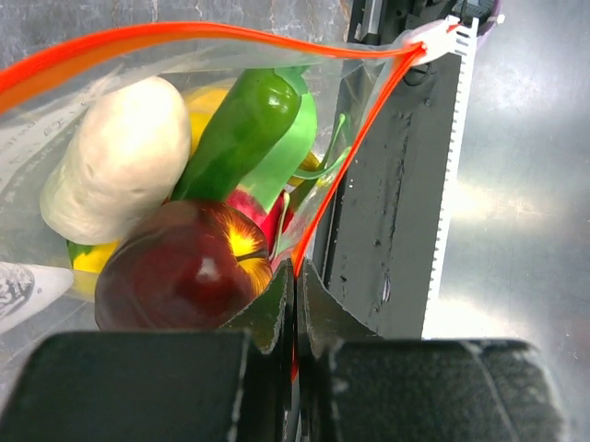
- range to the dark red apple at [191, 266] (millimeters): 141
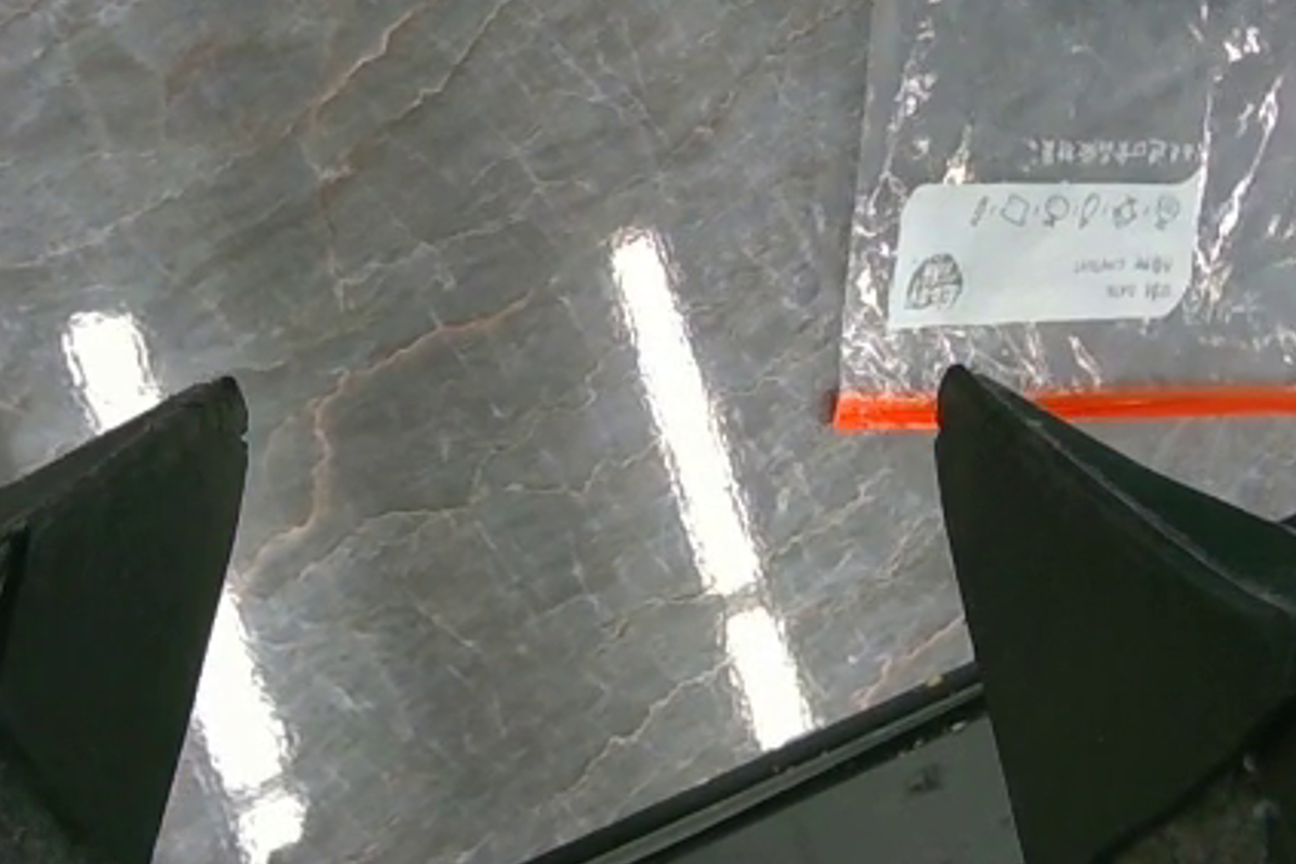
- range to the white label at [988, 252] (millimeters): 455
